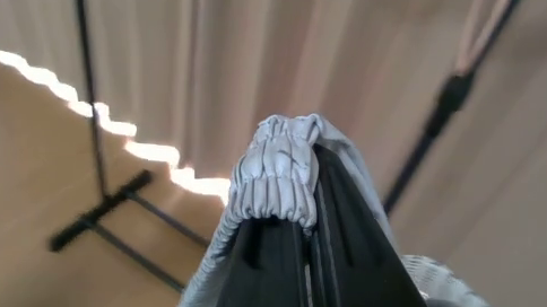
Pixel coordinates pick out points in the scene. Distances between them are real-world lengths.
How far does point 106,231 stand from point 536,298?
3.916ft

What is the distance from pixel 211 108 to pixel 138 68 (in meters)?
0.257

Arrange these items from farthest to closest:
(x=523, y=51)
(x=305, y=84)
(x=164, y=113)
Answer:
(x=164, y=113), (x=305, y=84), (x=523, y=51)

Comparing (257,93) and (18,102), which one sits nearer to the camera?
(257,93)

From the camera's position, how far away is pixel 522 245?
0.933m

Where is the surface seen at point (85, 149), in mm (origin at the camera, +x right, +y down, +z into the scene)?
(-622, -12, 1223)

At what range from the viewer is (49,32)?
1.188m

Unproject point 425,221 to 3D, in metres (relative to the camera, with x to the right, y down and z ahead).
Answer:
(0.417, 0.188, 1.002)

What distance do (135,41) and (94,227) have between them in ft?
1.748

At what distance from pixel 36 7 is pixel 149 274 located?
0.889 metres

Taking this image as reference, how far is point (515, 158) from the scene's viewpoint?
814 mm

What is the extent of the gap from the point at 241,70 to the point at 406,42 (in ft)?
1.346

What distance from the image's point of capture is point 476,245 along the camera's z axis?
98.7 cm

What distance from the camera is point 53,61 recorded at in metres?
1.260

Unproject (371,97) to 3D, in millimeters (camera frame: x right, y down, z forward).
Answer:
(228, -129, 864)

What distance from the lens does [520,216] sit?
88.5cm

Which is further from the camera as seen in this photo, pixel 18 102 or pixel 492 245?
pixel 18 102

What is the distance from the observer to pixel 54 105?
1322 mm

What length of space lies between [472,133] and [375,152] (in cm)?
22.6

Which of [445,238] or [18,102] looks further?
[18,102]

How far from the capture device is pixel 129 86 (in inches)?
46.57

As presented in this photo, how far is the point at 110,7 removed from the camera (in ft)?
3.387

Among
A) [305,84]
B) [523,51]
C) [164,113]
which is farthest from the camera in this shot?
[164,113]
